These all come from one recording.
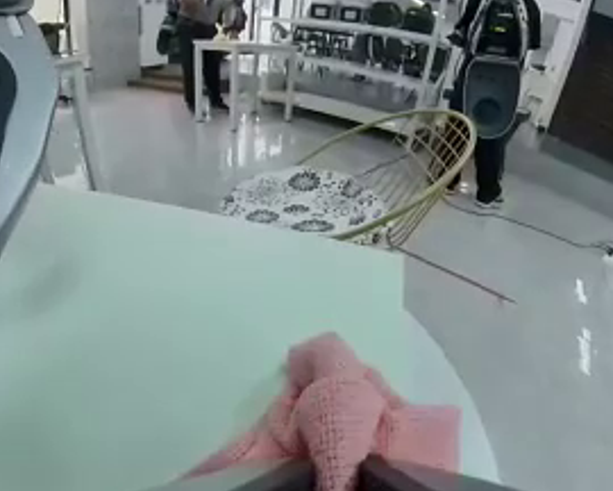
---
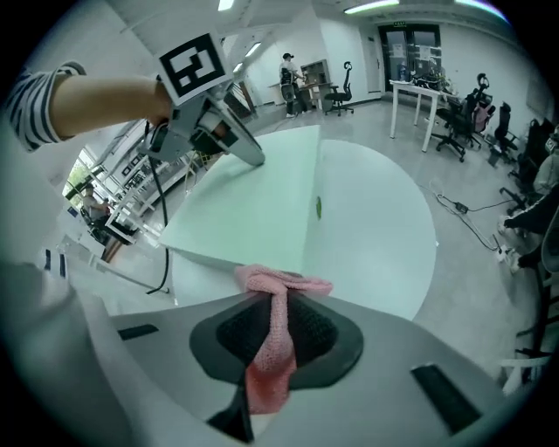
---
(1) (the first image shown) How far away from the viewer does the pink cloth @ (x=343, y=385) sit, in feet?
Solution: 0.3 feet
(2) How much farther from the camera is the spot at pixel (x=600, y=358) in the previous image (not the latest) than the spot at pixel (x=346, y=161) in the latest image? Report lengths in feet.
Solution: 2.8 feet
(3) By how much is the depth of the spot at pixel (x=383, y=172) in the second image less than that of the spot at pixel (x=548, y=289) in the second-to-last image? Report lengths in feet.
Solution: 4.2 feet
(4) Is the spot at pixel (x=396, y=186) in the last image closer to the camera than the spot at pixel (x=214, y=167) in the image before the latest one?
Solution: Yes
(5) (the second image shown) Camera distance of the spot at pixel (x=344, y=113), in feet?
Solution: 7.4 feet
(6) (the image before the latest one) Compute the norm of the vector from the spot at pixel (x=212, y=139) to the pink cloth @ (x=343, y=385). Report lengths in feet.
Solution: 9.6 feet
